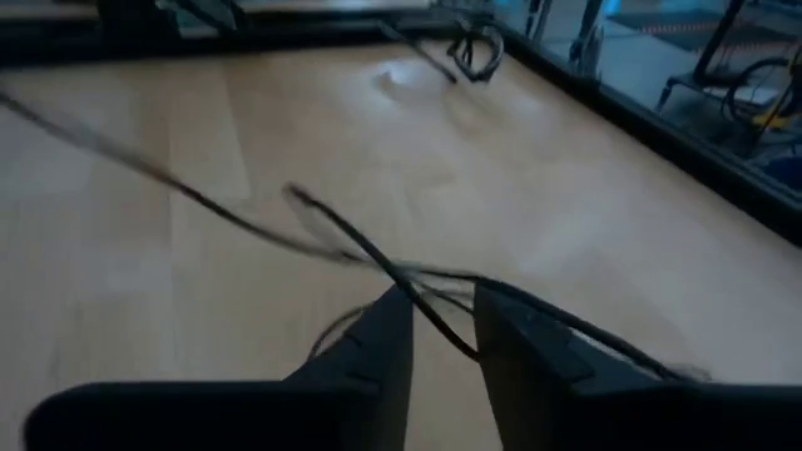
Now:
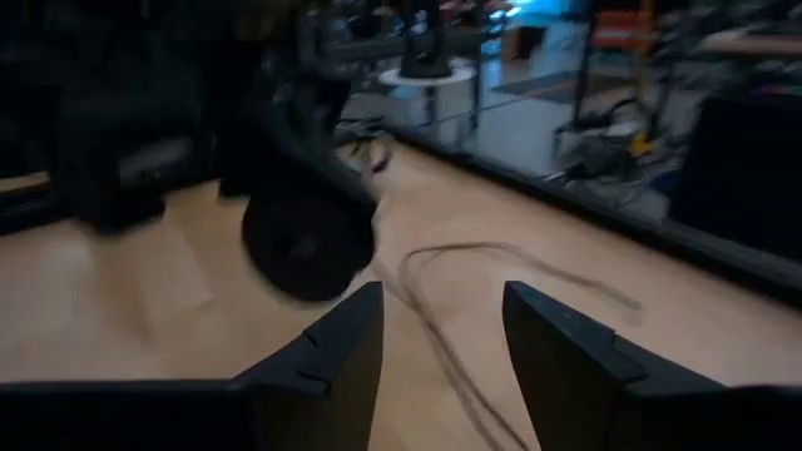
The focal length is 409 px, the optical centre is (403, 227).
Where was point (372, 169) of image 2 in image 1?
[472, 77]
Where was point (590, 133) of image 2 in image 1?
[715, 92]
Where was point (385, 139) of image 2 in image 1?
[496, 42]
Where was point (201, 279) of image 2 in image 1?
[240, 168]
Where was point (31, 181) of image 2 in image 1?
[83, 10]
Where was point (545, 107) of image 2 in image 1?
[666, 49]
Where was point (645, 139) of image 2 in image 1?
[779, 113]
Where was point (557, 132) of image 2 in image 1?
[669, 82]
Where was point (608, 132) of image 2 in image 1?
[734, 95]
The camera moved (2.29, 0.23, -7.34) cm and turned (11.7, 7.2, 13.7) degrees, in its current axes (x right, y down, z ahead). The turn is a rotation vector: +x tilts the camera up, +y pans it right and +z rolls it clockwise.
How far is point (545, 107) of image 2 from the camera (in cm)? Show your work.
Match in image 1: (666, 49)
Lens distortion: small
Without the rotation = (666, 49) rotated by (-11.7, -7.2, -13.7) degrees = (550, 105)
Disparity in x = 550 - 545 = 5 px, too small to triangulate
Estimated depth: about 337.8 cm
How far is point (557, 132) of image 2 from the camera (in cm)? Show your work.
Match in image 1: (669, 82)
Lens distortion: small
Without the rotation = (669, 82) rotated by (-11.7, -7.2, -13.7) degrees = (562, 131)
Disparity in x = 562 - 557 = 5 px, too small to triangulate
Estimated depth: about 267.7 cm
